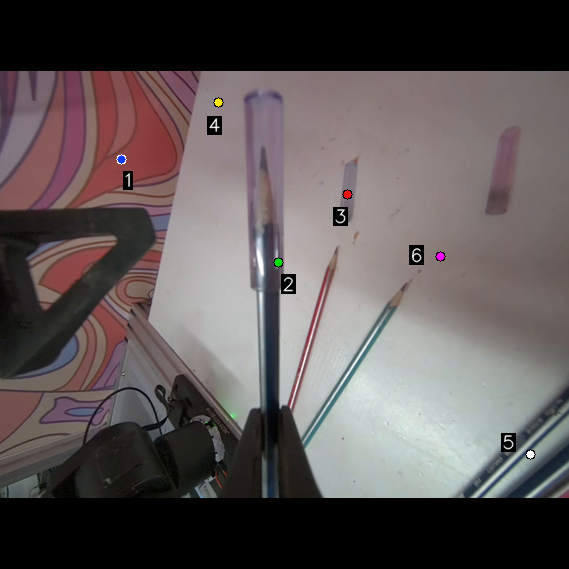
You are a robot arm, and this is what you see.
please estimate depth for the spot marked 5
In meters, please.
I'd say 0.148 m.
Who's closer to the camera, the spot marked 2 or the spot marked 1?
Pretty sure it's the spot marked 2.
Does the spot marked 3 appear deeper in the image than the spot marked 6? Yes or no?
yes
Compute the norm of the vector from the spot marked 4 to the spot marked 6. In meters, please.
Around 0.353 m, point to point.
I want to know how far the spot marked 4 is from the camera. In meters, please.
About 0.345 m.
